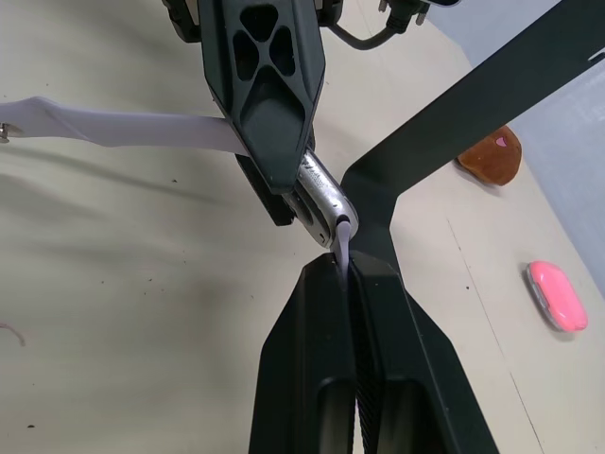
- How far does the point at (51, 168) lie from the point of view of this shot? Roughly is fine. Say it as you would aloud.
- One hundred forty-one millimetres
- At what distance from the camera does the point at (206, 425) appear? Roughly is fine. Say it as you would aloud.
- One hundred twenty-eight millimetres
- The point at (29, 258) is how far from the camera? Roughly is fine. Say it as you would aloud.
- One hundred twenty-one millimetres
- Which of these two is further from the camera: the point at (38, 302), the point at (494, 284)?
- The point at (494, 284)
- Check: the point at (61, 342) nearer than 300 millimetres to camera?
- Yes
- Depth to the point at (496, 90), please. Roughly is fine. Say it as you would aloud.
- One hundred eighty-seven millimetres
